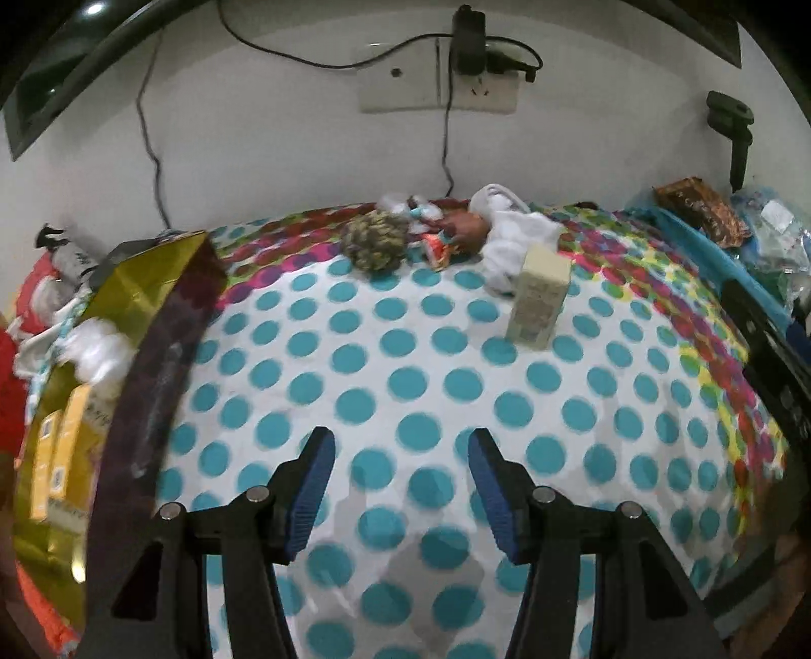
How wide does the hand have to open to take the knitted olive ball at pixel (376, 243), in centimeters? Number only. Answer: 5.1
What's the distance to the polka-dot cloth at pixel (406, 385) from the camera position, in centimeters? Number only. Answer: 18.6
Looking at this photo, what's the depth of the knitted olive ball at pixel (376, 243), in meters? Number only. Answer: 0.222
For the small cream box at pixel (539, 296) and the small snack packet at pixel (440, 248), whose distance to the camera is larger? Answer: small snack packet
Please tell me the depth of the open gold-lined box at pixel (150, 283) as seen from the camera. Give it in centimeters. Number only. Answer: 26.6
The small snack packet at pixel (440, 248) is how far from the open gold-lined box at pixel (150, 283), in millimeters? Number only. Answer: 320
